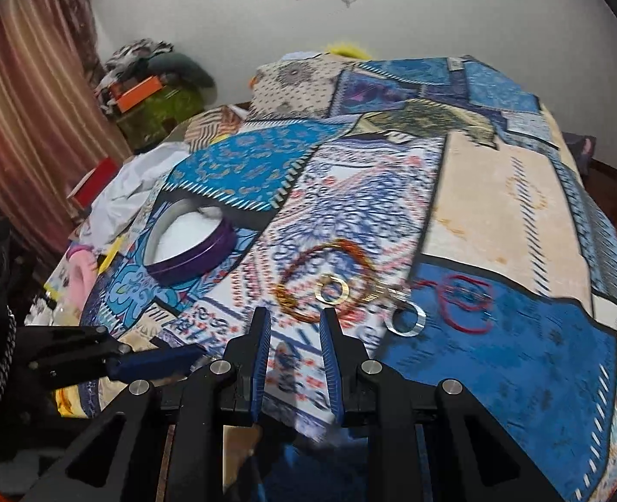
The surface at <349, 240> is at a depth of 0.187 m.
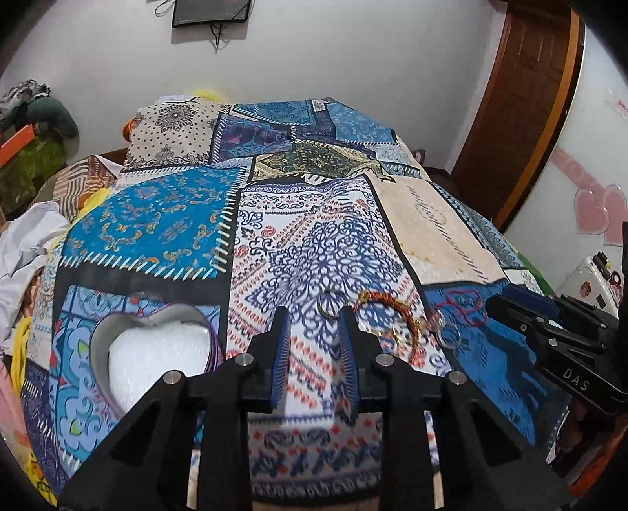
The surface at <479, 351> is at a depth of 0.133 m.
